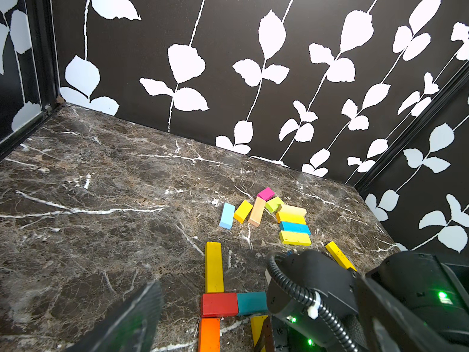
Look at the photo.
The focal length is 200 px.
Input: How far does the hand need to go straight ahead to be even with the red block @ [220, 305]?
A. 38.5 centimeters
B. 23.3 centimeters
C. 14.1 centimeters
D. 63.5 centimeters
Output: C. 14.1 centimeters
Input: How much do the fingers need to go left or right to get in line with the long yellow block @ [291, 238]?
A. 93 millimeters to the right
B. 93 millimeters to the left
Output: A. 93 millimeters to the right
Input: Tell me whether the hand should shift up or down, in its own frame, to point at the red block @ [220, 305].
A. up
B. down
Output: B. down
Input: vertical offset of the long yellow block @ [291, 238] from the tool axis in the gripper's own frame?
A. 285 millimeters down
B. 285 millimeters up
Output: A. 285 millimeters down
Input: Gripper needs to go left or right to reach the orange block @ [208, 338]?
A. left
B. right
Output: A. left
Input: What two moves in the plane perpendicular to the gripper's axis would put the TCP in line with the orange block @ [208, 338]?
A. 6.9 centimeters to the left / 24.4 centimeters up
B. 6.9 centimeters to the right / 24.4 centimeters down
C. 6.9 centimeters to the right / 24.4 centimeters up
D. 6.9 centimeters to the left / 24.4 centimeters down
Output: D. 6.9 centimeters to the left / 24.4 centimeters down
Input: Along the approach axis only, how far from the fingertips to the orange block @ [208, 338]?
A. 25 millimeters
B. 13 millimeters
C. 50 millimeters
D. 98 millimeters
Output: D. 98 millimeters
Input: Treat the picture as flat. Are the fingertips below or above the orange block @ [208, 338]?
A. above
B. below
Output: A. above
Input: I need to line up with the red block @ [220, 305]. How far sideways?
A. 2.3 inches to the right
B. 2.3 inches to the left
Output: B. 2.3 inches to the left
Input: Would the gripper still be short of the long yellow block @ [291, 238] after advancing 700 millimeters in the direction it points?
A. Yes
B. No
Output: B. No
